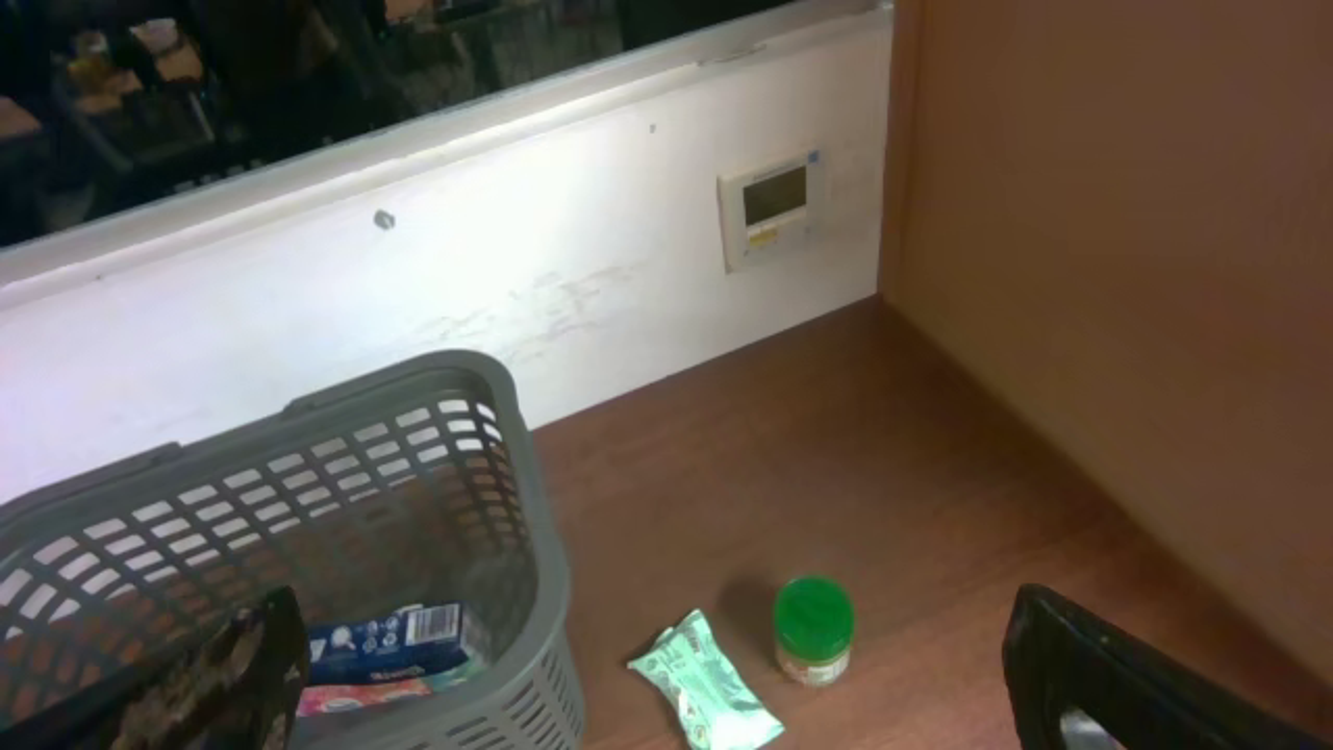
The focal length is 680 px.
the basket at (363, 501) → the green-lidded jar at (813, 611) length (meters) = 0.41
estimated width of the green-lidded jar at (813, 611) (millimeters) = 61
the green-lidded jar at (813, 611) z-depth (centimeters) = 56
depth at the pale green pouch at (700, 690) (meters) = 0.58
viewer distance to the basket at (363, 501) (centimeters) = 62
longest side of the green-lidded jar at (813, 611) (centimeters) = 9
